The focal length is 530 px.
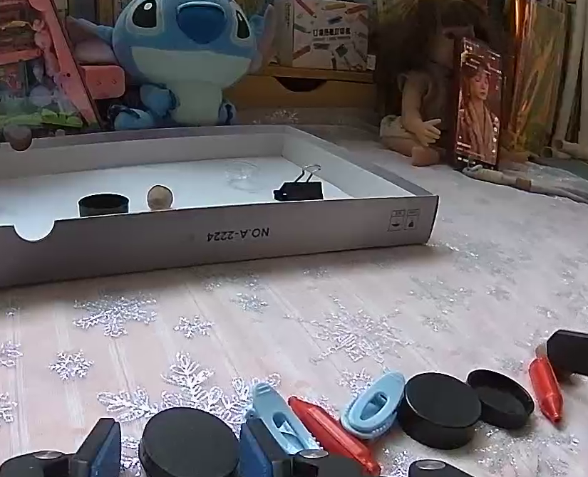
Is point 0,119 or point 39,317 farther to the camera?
point 0,119

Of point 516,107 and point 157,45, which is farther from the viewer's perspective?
point 516,107

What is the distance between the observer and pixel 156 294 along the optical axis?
25.6 centimetres

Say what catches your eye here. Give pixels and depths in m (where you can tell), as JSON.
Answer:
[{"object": "flat black lid", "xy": [190, 450], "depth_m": 0.155}, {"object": "pink triangular toy house", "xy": [8, 62], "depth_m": 0.418}, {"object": "binder clip", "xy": [298, 190]}, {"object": "nut", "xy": [160, 196]}, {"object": "white box", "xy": [187, 240], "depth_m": 0.279}]

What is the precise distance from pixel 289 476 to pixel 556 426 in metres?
0.159

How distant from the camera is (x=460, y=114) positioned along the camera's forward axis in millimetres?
605

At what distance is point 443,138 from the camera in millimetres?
626

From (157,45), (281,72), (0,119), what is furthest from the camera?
(281,72)

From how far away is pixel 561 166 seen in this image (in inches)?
28.83

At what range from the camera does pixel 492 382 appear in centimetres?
21.9

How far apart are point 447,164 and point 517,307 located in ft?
1.148

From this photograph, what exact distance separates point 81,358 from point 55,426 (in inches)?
1.60

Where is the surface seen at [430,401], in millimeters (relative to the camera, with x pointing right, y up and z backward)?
(53, -60, -191)

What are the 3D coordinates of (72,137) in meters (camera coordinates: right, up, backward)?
(-0.193, 0.094, -0.439)

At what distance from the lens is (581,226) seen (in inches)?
18.98

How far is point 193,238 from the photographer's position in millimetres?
280

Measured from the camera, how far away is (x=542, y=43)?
785 mm

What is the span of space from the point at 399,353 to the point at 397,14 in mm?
506
